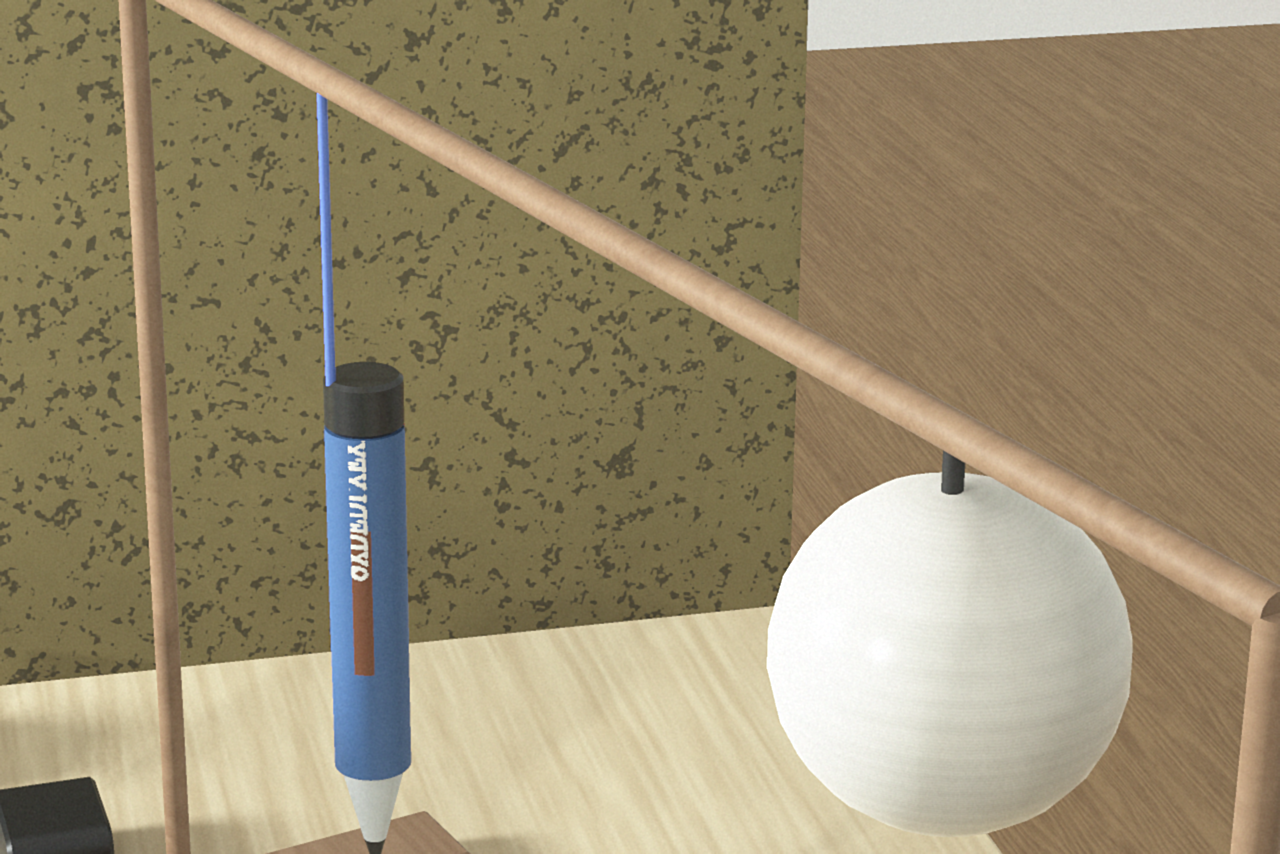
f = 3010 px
Which is at a greater distance from the camera, pixel (90, 839) or the ball at (949, 655)?
Answer: pixel (90, 839)
10 inches — is the marker at (368, 587) closer than that to the camera? (Y/N)
Answer: N
What's the additional depth of pixel (458, 544) compared with pixel (141, 259)?
Answer: 12.2 inches
Which one is deeper in the image, pixel (878, 512) or pixel (876, 133)?
Answer: pixel (876, 133)
